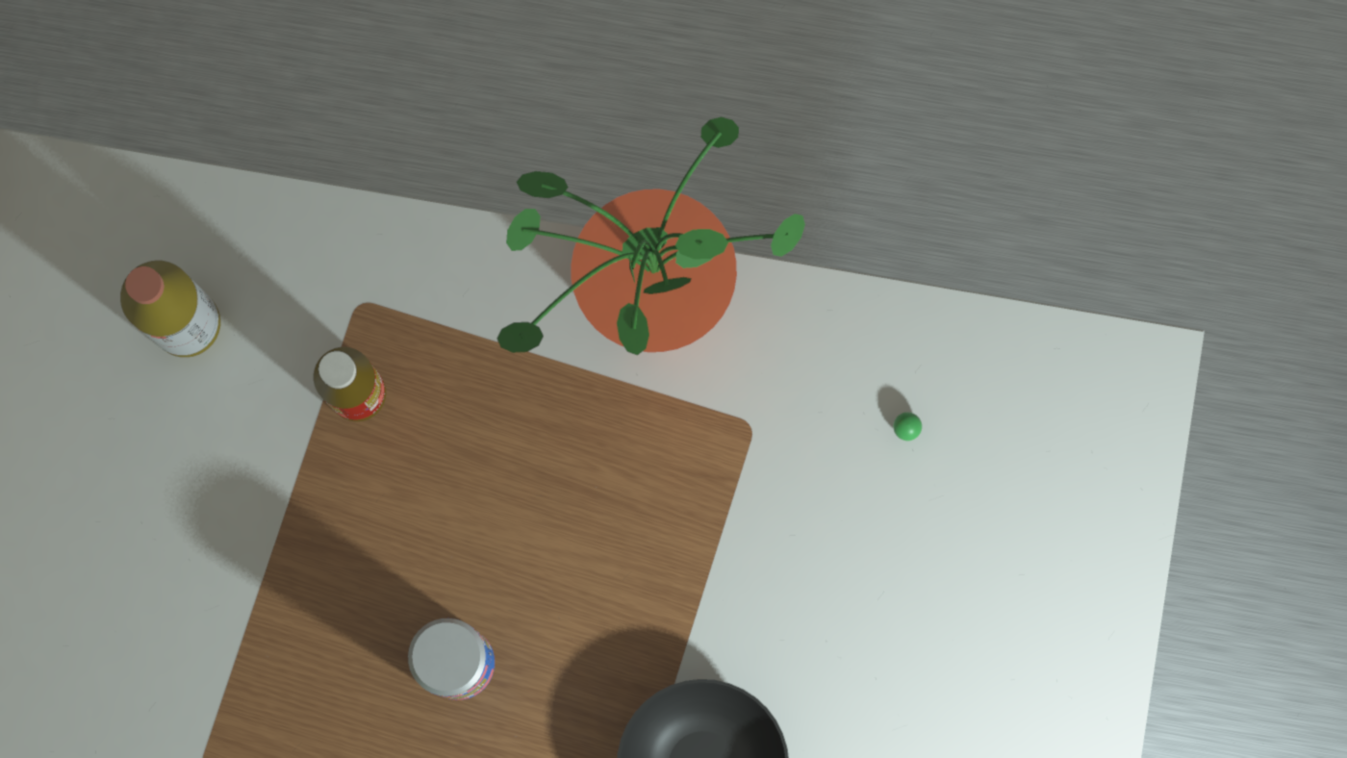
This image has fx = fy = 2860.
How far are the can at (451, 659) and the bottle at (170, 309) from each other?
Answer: 0.38 m
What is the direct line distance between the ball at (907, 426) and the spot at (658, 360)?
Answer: 0.23 m
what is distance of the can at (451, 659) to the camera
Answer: 2.44 m
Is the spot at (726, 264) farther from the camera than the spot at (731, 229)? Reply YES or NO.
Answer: NO
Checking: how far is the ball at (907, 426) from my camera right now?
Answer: 2.56 m
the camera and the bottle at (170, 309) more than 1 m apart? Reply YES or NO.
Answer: YES
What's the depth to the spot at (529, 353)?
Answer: 2.60 m
